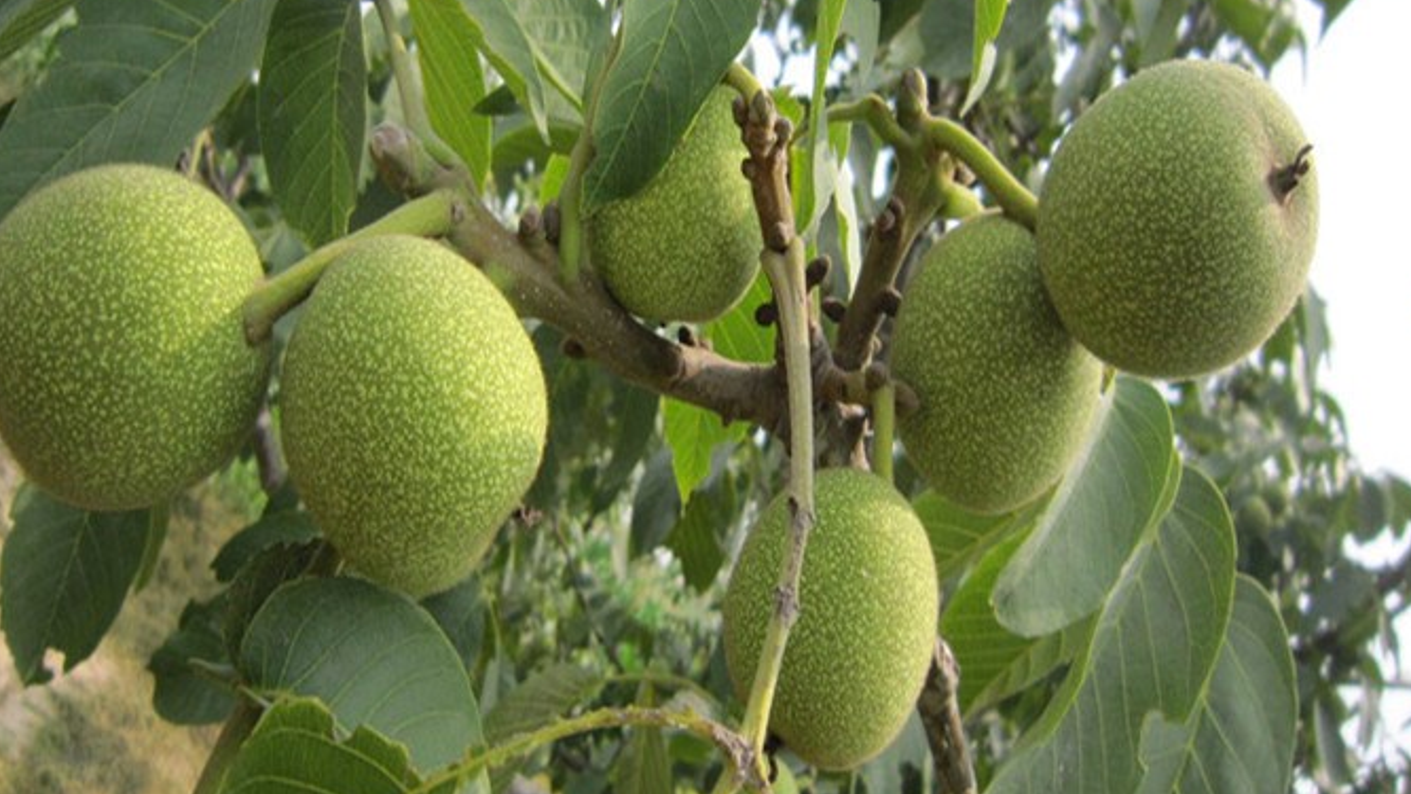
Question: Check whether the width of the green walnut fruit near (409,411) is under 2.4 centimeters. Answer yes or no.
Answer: no

